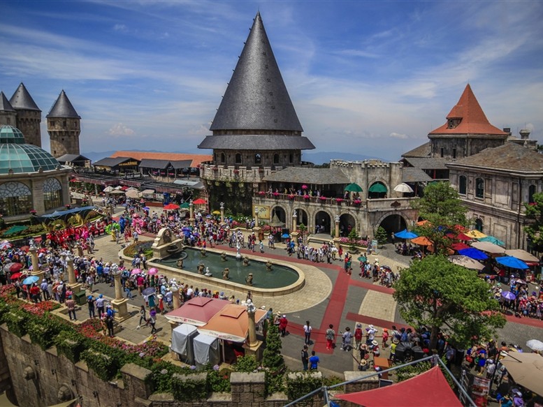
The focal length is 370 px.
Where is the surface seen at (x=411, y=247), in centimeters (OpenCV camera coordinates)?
(1252, 392, 3280)

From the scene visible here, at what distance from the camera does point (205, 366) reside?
15181 millimetres

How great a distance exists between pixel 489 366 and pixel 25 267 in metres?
29.9

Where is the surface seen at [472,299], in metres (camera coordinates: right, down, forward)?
(7.46, 3.57, 13.62)

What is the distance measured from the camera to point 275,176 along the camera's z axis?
41.7 m

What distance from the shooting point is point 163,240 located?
101ft

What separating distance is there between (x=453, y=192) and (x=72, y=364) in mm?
27300

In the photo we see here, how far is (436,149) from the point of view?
167 feet

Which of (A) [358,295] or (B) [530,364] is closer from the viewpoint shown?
(B) [530,364]

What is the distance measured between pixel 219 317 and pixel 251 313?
1.59m

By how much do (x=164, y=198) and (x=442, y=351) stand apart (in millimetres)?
46523

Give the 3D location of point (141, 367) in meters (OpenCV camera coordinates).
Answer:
(-4.74, 5.99, 13.52)

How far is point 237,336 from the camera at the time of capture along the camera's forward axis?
50.9 ft

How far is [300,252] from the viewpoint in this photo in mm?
31449

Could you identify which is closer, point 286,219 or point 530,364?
point 530,364

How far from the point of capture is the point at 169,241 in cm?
3136

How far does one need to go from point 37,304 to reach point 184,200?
32.4 metres

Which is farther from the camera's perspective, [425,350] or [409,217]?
[409,217]

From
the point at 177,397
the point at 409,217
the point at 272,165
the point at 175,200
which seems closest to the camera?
the point at 177,397

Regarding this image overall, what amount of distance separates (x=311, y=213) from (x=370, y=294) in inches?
606

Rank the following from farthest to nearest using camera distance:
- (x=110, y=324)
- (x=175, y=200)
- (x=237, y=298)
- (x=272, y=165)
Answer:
1. (x=175, y=200)
2. (x=272, y=165)
3. (x=237, y=298)
4. (x=110, y=324)

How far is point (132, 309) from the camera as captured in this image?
21.5 m

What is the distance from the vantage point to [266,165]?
44.9 metres
